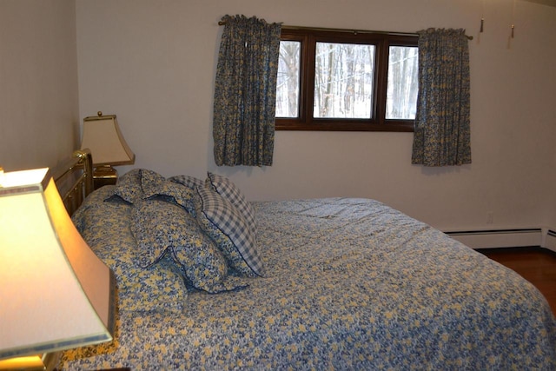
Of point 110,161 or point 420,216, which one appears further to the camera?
point 420,216

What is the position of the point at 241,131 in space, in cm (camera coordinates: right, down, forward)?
(-30, -44, 359)

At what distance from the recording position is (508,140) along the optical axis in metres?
4.27

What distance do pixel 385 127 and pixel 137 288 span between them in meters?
3.00

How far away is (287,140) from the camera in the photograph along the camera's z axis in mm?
3777

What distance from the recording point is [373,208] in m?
2.97

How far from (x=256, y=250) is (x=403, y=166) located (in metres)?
2.57

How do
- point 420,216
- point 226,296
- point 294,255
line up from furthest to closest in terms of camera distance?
point 420,216, point 294,255, point 226,296

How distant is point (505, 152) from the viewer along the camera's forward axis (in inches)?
169

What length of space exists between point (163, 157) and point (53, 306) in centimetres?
300

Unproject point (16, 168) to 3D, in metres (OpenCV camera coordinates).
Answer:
(-0.91, -0.06, 1.54)

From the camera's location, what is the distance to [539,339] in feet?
5.43

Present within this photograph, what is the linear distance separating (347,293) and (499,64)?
341 centimetres

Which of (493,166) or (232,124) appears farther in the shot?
(493,166)

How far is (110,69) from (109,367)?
265 cm

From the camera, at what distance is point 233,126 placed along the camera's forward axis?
3506mm

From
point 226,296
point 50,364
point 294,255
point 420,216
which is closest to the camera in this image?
point 50,364

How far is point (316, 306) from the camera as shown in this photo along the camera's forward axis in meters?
1.55

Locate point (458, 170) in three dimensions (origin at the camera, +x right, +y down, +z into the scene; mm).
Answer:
(1701, -139, 4188)

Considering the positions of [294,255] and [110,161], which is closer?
[294,255]

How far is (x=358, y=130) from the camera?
391cm

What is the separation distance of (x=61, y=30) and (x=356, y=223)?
2108 millimetres

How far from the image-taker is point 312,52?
370 cm
